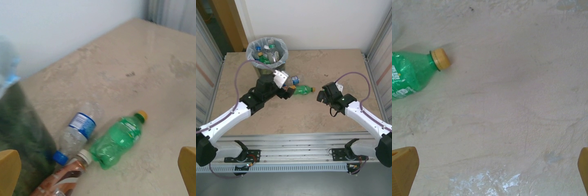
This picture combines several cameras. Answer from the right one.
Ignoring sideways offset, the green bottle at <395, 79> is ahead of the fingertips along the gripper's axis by 12.7 centimetres.
